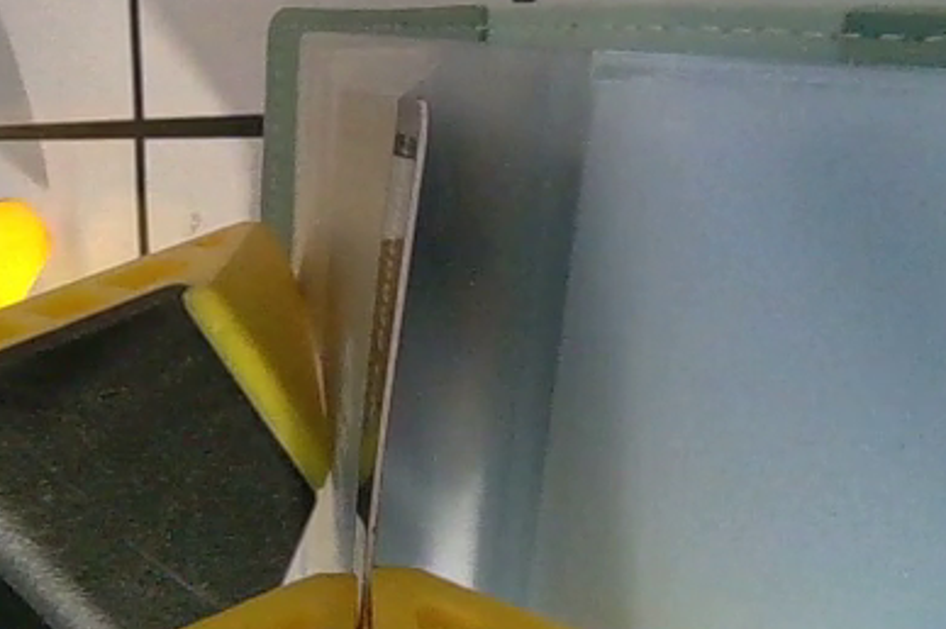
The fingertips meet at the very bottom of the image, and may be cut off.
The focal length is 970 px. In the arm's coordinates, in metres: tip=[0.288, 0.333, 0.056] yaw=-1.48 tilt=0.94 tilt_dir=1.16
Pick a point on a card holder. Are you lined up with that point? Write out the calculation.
Card holder: pixel (778, 403)
Spot straight below the gripper: (606, 528)
Gap right in the image ≈ 0.021 m
Gap up in the image ≈ 0.018 m
Image right, in the arm's axes = (cos(yaw), sin(yaw)) = (cos(-1.48), sin(-1.48)) = (0.091, -0.996)
Image up, in the arm's axes = (-sin(yaw), cos(yaw)) = (0.996, 0.091)
Move = gap right · image right + gap up · image up = 0.021 · (0.091, -0.996) + 0.018 · (0.996, 0.091) = (0.020, -0.019) m
New position = tip + move = (0.288, 0.333) + (0.020, -0.019) = (0.308, 0.314) m
Distance to move = √(0.020² + (-0.019)²) = 0.028 m
Lined up (within 0.02 m)? 0.028 ≥ 0.02, so no
